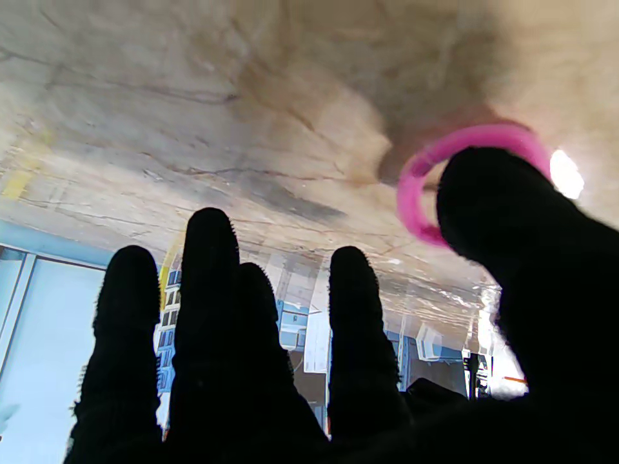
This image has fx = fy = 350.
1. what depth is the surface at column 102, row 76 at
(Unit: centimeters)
Around 9.1 centimeters.
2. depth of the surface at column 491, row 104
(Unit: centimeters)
It's roughly 8.1 centimeters from the lens.
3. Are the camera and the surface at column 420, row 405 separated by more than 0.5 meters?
no
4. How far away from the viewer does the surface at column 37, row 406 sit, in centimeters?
It's 37.6 centimeters away.
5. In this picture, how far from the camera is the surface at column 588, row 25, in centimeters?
I'd estimate 6.1 centimeters.
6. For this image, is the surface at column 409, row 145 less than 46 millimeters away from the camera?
no
